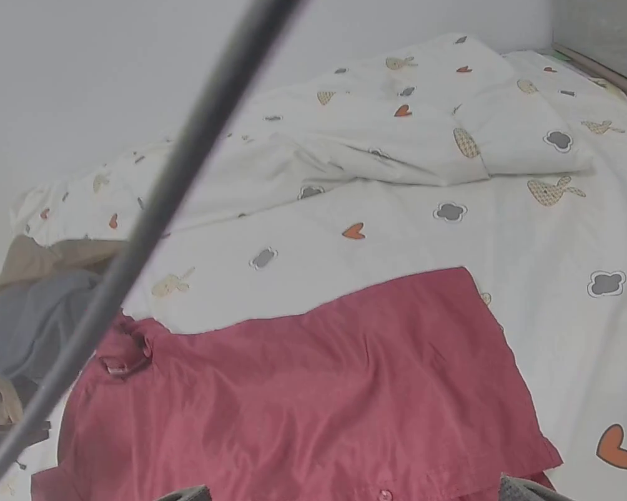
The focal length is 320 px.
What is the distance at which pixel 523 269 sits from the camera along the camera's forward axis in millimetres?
330

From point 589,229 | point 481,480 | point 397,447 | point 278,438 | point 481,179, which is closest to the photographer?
point 481,480

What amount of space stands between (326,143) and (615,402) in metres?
0.530

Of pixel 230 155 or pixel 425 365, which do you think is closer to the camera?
pixel 425 365

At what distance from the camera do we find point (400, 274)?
0.388 metres

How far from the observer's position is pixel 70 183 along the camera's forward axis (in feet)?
3.308

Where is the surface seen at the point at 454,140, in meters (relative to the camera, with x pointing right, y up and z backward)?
(0.201, 0.169, -0.455)

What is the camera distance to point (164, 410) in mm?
347

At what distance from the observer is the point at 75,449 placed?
0.359 meters

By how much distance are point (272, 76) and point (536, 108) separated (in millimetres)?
736

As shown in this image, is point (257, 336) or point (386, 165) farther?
point (386, 165)

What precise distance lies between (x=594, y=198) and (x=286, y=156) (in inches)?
19.21

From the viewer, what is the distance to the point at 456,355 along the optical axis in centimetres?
27.5

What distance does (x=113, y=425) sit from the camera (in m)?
0.366

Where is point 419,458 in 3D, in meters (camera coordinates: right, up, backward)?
(0.087, -0.171, -0.223)

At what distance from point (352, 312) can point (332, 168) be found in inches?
11.09

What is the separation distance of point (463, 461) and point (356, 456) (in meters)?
0.096

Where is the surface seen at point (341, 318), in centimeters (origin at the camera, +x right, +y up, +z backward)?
(3.2, -7.7, -36.4)

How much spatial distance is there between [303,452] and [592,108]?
845 millimetres

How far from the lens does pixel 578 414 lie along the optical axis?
0.201m

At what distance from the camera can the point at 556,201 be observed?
1.272 feet

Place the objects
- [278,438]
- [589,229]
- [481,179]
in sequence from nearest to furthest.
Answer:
1. [278,438]
2. [589,229]
3. [481,179]

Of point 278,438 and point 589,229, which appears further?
point 589,229
